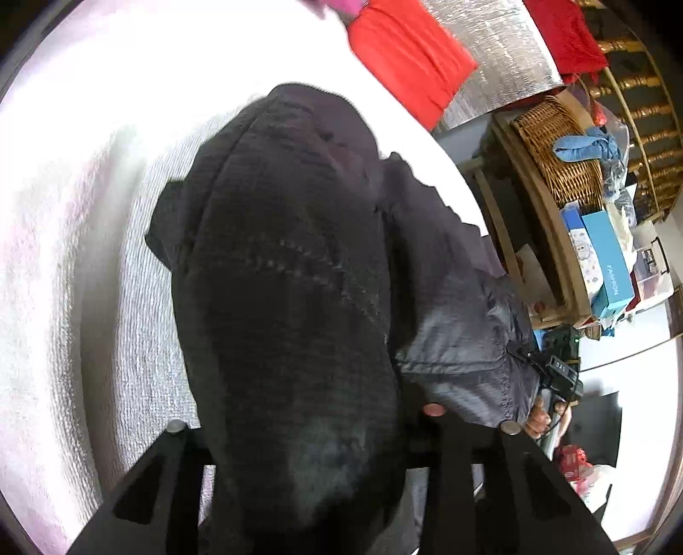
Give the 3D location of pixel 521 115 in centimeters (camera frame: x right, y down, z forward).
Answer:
(63.9, -62.6, 59.7)

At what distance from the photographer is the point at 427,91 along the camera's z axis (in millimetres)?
530

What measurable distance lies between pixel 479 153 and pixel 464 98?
0.327 m

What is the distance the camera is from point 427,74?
49.8 cm

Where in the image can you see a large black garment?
(290,277)

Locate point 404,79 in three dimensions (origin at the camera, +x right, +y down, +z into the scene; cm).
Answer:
(16.2, -54.0, 48.3)

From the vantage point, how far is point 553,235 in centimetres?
56.4

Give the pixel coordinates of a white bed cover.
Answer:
(85, 264)

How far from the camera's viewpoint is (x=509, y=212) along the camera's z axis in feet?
2.985

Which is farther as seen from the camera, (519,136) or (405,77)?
(519,136)

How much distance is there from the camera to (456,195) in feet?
1.650

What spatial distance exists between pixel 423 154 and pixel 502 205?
0.754m

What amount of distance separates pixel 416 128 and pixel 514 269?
65.8cm

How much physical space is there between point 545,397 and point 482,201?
0.951 meters

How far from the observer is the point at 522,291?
0.787 meters

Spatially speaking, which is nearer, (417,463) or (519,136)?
(417,463)

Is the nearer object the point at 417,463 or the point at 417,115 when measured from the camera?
the point at 417,463

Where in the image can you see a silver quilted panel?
(500, 63)

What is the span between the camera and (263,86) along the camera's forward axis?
193 millimetres

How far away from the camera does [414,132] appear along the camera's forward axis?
0.438 m

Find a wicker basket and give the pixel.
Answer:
(544, 133)
